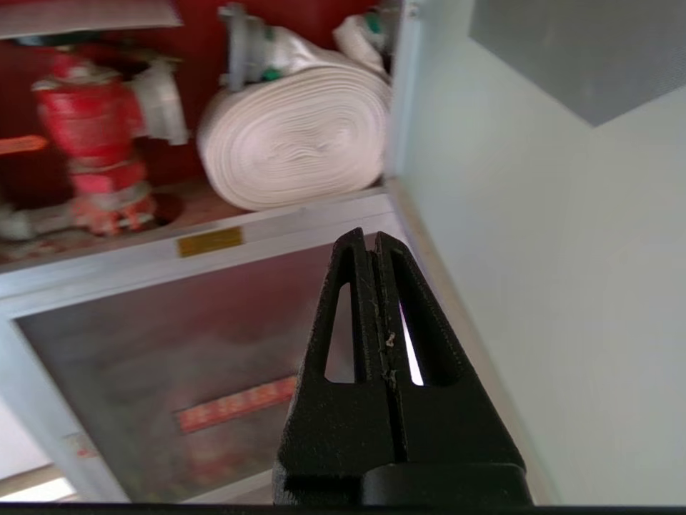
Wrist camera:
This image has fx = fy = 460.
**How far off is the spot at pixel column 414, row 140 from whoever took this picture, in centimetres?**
64.5 centimetres

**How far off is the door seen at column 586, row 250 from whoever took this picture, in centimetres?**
31.4 centimetres

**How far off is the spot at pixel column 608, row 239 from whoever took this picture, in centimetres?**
29.2 centimetres

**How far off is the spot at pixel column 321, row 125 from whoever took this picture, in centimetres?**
67.0 centimetres

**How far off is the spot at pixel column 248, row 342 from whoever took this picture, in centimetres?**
84.0 centimetres

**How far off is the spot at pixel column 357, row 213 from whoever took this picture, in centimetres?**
74.6 centimetres

